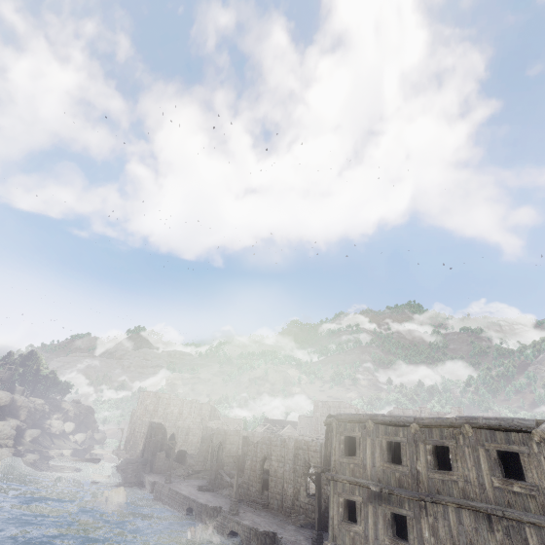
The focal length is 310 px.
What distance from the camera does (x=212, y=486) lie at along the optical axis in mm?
38963

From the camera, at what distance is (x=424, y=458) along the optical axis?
1352 centimetres

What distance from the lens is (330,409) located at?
53.8 metres

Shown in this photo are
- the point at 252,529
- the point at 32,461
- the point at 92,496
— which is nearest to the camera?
the point at 252,529

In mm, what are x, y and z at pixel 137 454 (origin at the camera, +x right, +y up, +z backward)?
(-26226, -35642, -58558)

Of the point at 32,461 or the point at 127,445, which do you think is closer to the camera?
the point at 32,461

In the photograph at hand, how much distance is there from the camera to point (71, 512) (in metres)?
31.0

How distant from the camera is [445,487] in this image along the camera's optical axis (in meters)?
12.6

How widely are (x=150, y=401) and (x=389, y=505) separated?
216 feet

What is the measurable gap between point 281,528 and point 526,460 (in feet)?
73.2

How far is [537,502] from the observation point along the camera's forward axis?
10.7 m

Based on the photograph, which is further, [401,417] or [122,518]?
[122,518]

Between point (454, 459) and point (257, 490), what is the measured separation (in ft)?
92.3

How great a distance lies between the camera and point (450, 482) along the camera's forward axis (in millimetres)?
12572

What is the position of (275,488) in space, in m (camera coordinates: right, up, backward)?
(0.24, -22.52, -31.90)

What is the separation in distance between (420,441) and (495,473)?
2.79m

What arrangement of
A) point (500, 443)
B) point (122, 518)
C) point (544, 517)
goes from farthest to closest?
point (122, 518) > point (500, 443) > point (544, 517)

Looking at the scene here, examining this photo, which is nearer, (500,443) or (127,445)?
(500,443)

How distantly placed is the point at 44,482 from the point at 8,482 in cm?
430

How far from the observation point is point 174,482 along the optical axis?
39.5 metres

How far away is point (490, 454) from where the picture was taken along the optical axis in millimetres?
11963

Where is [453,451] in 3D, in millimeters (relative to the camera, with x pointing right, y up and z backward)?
(7290, -7349, -12858)

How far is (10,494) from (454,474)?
46.8 m
